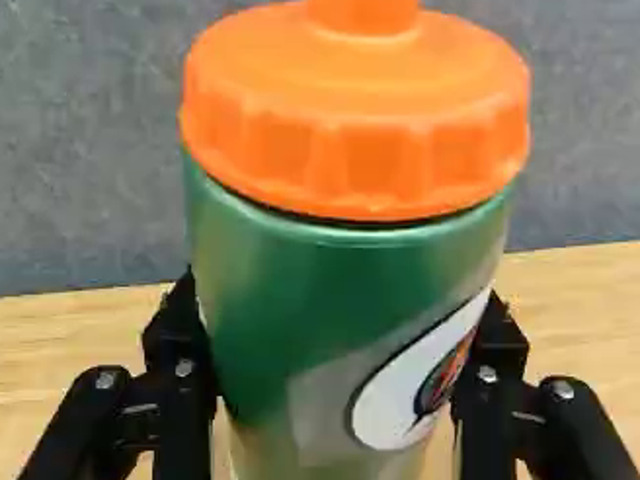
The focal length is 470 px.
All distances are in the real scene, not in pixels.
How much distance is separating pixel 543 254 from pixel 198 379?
0.286 metres

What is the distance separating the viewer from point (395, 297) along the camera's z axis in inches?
3.11

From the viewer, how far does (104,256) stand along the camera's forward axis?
1.044 feet

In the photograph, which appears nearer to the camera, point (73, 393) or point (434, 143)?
point (434, 143)

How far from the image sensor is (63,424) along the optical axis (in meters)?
0.117

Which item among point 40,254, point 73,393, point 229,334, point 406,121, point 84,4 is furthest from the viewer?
point 40,254

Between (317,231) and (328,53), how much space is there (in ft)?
0.093

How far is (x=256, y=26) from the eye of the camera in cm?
7.9

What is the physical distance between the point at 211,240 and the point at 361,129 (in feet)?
0.126

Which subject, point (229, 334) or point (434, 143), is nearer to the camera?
point (434, 143)

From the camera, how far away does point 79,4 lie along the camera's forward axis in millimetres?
210

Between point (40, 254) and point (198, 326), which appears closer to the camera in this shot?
point (198, 326)

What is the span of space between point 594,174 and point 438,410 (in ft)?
0.939

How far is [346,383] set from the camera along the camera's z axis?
9.5cm

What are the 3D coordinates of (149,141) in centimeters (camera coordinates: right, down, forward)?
(-9.9, -5.8, 26.6)

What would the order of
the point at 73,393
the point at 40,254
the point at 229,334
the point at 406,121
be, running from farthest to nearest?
the point at 40,254 > the point at 73,393 > the point at 229,334 > the point at 406,121

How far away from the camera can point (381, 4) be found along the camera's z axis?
70mm

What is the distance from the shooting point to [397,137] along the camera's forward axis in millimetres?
62

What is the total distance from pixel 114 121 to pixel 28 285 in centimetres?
14.5

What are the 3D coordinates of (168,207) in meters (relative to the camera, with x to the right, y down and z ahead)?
(-0.096, -0.022, 0.299)

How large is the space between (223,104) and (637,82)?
1.045ft

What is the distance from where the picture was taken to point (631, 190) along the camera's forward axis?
347mm

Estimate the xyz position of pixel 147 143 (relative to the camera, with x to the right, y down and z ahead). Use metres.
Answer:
(-0.100, -0.057, 0.266)
